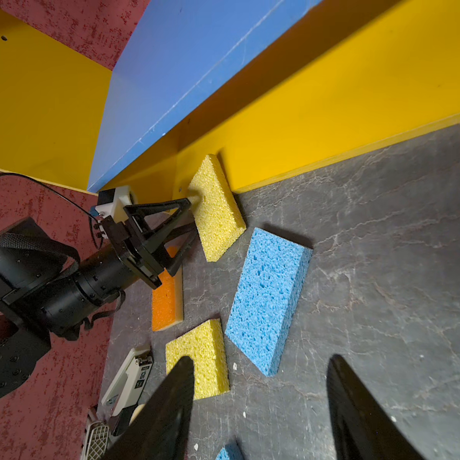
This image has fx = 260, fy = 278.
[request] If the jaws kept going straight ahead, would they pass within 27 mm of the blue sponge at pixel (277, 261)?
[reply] no
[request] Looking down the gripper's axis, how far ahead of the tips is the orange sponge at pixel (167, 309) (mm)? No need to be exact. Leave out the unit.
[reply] 236
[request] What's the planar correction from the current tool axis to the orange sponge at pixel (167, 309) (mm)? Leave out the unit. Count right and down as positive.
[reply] [-136, 195]
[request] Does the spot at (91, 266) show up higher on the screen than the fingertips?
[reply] yes
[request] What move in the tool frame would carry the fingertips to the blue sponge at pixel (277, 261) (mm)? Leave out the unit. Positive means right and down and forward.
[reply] [21, 58, 155]
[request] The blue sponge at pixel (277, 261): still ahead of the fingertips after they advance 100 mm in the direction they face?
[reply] yes
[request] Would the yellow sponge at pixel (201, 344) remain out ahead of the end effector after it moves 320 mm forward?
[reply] no
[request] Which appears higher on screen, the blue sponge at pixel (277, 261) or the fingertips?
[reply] the blue sponge at pixel (277, 261)
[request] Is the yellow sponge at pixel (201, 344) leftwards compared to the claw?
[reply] yes
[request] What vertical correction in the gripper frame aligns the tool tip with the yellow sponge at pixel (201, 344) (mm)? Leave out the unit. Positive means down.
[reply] 181
